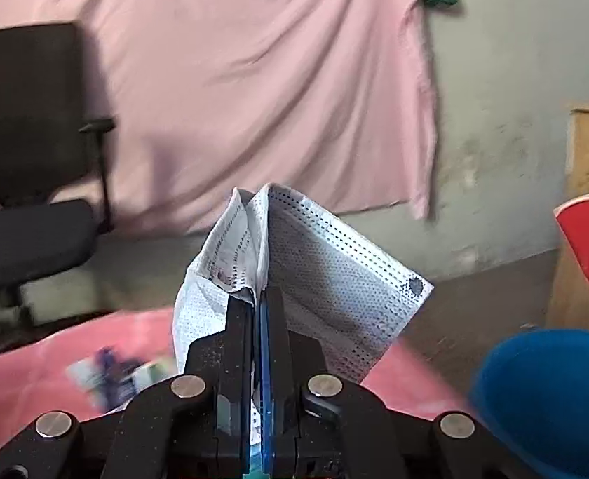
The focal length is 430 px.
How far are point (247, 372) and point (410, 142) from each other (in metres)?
1.339

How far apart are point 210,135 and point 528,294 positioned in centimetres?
127.0

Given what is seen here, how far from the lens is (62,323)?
3.693 ft

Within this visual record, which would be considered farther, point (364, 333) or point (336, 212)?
point (336, 212)

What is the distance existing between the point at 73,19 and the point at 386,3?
942mm

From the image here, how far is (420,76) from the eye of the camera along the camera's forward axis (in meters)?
1.232

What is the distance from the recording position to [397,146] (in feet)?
4.440

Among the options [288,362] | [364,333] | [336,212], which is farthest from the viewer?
[336,212]

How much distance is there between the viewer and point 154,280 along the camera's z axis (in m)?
1.288

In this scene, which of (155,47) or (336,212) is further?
(336,212)

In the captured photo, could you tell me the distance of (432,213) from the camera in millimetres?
1507

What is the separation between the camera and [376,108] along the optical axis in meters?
1.289

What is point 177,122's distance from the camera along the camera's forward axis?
1127 millimetres

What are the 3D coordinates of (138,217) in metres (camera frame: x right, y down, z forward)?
(-0.439, -0.058, 1.160)

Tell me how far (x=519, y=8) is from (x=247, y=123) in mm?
1226

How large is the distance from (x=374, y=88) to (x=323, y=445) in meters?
1.317

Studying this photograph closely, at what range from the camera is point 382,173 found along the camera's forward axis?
1365mm

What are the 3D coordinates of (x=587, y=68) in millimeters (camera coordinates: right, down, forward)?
(1418, -742, 1568)

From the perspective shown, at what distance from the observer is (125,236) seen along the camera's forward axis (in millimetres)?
1204

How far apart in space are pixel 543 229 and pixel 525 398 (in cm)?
156.5

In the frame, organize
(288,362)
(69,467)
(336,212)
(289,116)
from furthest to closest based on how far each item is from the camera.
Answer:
(336,212)
(289,116)
(288,362)
(69,467)

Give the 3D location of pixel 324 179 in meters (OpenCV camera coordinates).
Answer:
(0.092, -0.182, 1.302)

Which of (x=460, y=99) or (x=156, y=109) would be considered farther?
(x=460, y=99)
